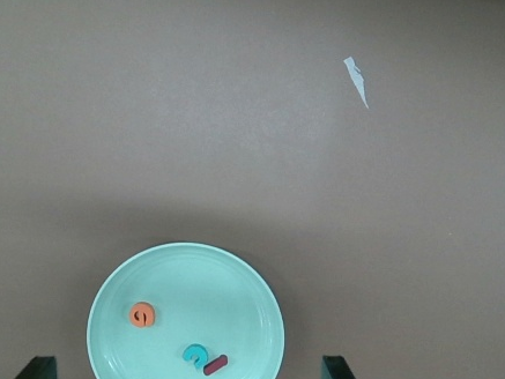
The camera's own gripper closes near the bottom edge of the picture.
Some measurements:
Relative to the camera, the green plate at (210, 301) sits at a depth of 18.2 inches.
